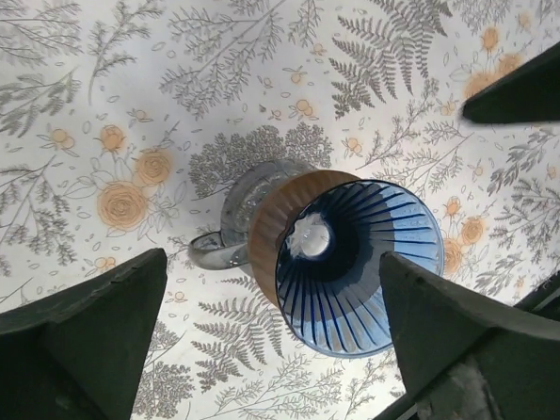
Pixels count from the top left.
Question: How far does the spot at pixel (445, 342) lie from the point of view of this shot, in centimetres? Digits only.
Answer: 9.1

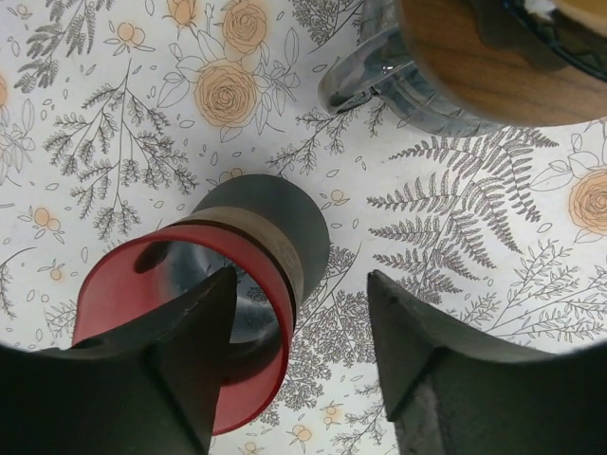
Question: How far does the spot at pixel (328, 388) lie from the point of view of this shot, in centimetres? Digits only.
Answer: 26.5

